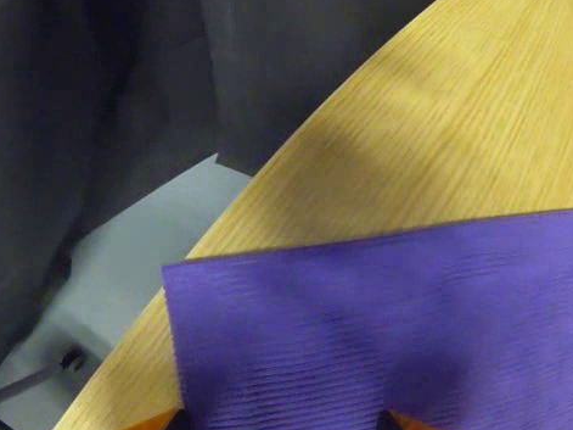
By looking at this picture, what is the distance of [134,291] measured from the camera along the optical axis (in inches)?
35.10

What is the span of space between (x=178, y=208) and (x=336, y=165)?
86.7 cm

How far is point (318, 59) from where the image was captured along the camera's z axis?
592mm

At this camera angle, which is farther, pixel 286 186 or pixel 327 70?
pixel 327 70

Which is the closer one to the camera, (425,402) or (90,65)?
(425,402)

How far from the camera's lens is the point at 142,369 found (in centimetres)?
11.9

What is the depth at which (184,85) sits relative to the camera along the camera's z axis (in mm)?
653

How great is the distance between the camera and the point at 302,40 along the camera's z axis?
56.8 cm

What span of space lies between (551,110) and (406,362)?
0.179 meters

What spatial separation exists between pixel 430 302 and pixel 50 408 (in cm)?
100.4

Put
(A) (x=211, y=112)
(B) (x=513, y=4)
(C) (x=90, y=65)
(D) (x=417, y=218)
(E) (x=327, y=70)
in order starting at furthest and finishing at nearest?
(A) (x=211, y=112)
(E) (x=327, y=70)
(C) (x=90, y=65)
(B) (x=513, y=4)
(D) (x=417, y=218)

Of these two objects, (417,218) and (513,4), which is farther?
(513,4)

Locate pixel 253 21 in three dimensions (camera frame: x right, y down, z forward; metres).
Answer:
(-0.051, -0.352, 0.550)

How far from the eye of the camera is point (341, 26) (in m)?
0.521

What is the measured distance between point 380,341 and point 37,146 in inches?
21.66

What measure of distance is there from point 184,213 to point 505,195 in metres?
0.882

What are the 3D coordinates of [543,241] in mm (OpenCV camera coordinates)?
(114, 9, 146)

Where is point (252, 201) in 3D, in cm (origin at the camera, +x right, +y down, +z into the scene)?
(-1.2, -0.6, 13.9)

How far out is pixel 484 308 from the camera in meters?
0.134

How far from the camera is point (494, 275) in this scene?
13.8 cm

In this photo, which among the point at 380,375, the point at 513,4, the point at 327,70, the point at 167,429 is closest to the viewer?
the point at 167,429

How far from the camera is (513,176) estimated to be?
0.158m

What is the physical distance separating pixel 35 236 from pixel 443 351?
2.132ft
